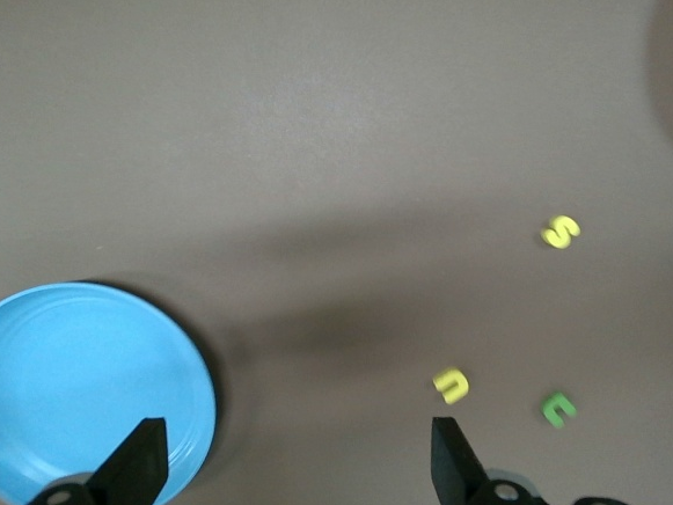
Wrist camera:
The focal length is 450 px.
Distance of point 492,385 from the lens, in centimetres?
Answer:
~37.4cm
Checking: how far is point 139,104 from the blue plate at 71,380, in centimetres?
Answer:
~22.0cm
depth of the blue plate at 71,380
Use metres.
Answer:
~0.347m
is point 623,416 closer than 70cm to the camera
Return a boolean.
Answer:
True
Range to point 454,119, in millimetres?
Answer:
~335mm
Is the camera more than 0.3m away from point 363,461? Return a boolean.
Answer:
True
